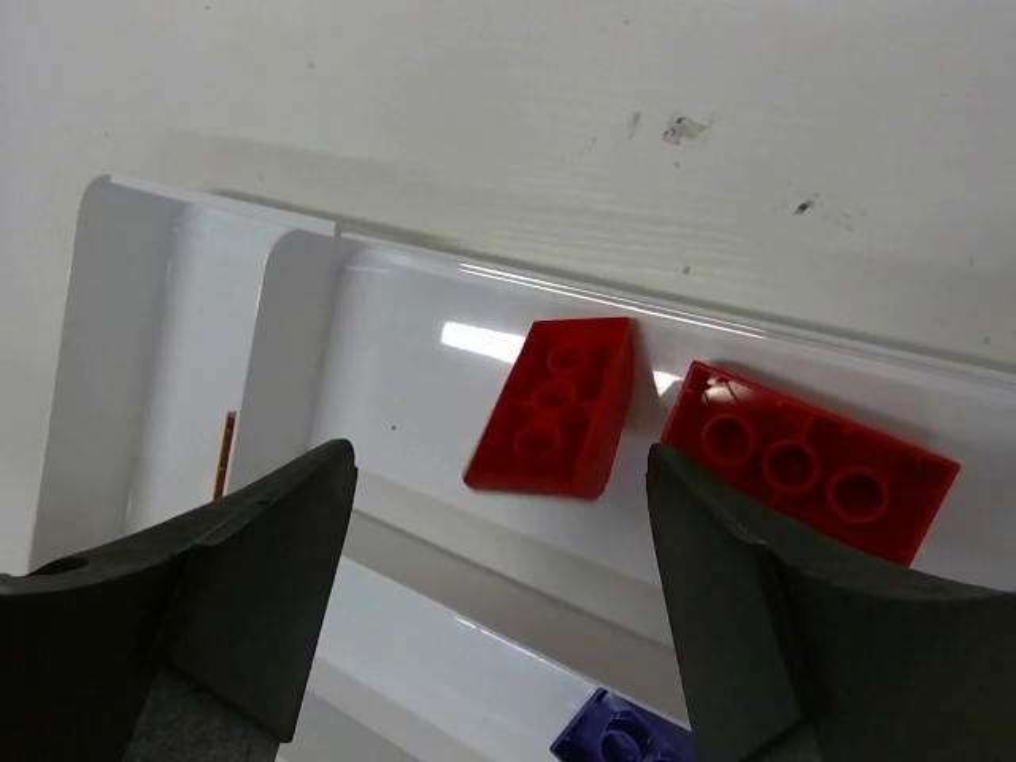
Straight-line distance, the flat red brick at (810,467) to the sloped red brick at (558,408): 2.6 inches.
The estimated depth of the flat red brick at (810,467) from the camera is 5.9 inches.
The camera is separated from the sloped red brick at (558,408) by 6.9 inches.
